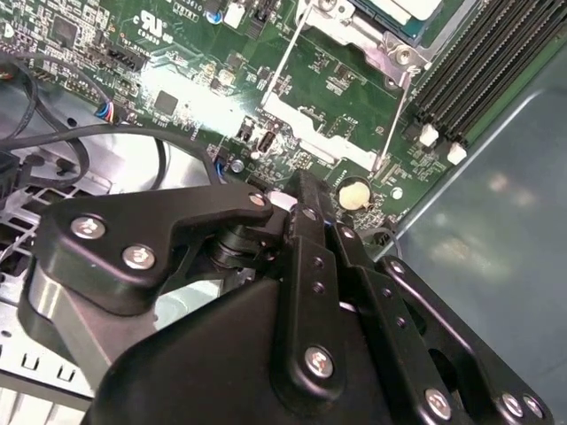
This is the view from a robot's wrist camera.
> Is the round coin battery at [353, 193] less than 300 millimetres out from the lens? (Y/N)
Y
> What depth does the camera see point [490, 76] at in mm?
183
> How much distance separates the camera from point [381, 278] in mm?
101
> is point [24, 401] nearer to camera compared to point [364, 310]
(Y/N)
N
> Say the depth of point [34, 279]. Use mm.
70
